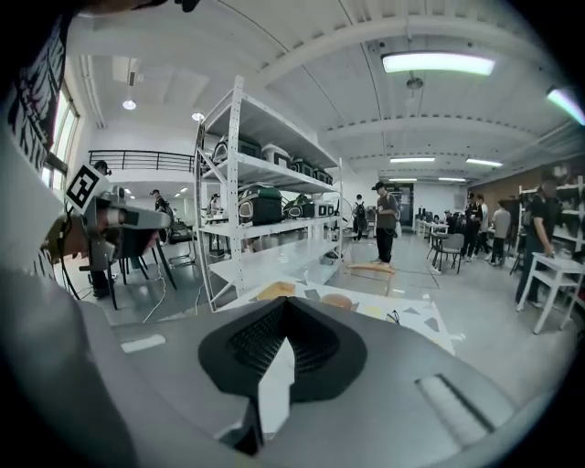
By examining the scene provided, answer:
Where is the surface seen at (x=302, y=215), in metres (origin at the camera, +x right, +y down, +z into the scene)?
(0.125, -0.164, 1.513)

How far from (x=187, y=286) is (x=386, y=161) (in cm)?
580.4

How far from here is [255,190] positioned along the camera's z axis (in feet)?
2.960

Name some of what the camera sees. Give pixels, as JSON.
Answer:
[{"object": "blown-out ceiling panel", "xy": [437, 62]}]

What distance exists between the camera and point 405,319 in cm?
34.7

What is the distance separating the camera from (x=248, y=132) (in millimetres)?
1038

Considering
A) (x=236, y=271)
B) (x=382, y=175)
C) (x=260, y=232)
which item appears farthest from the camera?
(x=382, y=175)

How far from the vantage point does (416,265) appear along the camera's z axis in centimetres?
216.5

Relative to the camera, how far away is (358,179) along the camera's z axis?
4.733 meters

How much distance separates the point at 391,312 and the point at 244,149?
115.2 cm

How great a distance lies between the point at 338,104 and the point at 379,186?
5.364 ft

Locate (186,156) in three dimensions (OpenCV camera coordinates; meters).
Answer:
(-4.707, -3.295, 4.883)

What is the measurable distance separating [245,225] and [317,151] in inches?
50.36

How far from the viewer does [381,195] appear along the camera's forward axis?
7.717 feet

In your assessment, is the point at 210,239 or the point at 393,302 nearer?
the point at 393,302

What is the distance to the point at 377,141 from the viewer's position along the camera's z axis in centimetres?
272.2

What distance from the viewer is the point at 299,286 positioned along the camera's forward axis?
25.31 inches

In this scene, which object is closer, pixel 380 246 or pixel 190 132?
pixel 380 246
